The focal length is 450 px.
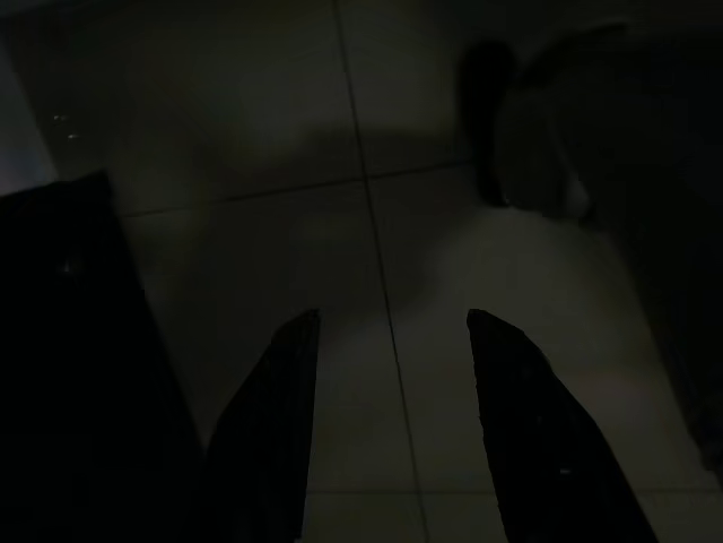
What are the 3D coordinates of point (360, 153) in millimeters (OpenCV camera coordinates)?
(-1, -151, 574)

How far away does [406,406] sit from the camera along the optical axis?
2.348ft

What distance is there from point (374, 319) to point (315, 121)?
0.929 feet

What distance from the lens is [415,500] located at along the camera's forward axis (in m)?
0.79

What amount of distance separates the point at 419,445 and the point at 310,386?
2.300 ft

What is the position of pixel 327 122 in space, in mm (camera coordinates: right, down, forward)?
(-43, -188, 566)

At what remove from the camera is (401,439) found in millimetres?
737

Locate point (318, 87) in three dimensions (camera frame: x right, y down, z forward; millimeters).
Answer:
(-53, -226, 552)

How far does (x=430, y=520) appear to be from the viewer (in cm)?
80.2

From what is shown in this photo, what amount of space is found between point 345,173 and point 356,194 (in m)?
0.03

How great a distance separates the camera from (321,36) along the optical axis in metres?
0.53

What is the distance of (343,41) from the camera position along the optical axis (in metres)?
0.53

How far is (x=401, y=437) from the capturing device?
736mm

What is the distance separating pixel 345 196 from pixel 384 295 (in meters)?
0.15

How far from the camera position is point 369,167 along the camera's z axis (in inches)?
22.71

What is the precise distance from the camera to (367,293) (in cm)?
64.4

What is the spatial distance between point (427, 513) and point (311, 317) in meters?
0.81
